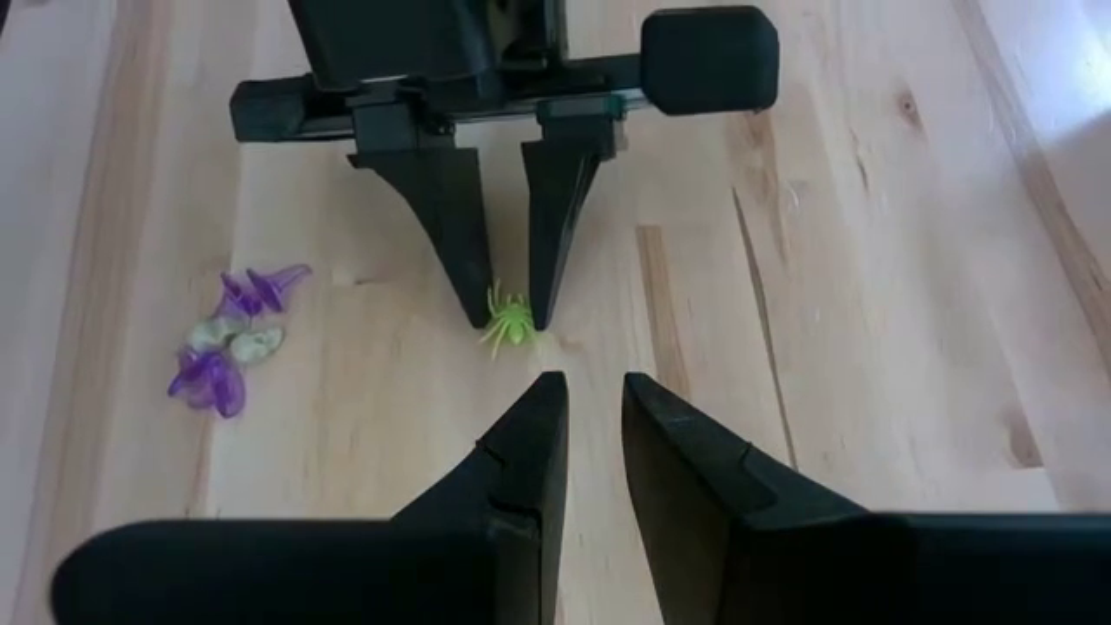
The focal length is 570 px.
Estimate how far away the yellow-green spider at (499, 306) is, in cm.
23.0
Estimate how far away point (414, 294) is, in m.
0.23
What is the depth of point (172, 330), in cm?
23.7
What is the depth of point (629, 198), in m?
0.24
